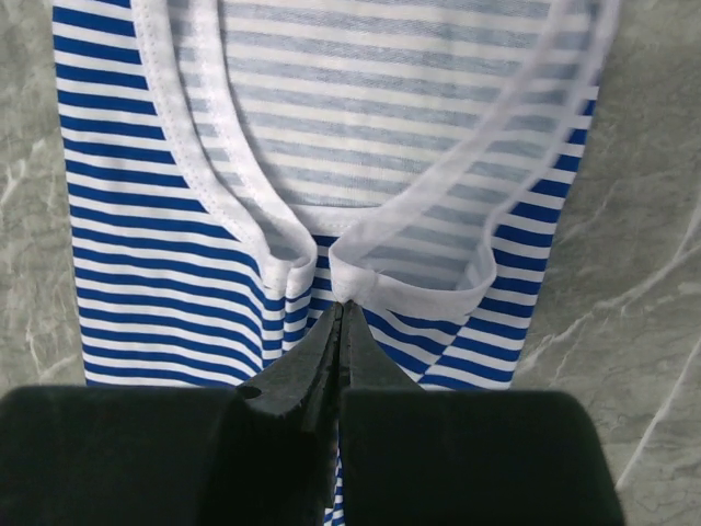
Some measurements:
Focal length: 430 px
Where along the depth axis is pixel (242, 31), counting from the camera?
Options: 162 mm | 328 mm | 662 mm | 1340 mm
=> 162 mm
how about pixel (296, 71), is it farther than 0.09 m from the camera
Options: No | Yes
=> Yes
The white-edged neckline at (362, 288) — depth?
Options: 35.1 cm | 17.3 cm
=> 17.3 cm
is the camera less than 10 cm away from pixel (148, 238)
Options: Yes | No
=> No
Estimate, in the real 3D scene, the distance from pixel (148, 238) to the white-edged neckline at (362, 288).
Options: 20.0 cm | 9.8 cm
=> 9.8 cm
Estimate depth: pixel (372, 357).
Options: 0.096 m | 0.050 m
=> 0.096 m
